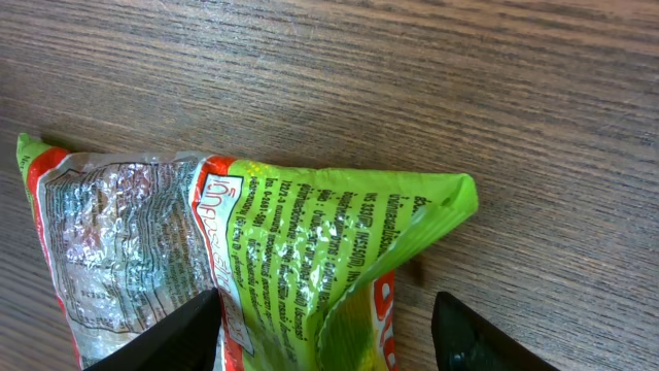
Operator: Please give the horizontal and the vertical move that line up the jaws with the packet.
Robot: left by 5 centimetres and up by 2 centimetres
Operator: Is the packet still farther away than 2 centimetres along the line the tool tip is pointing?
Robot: nope
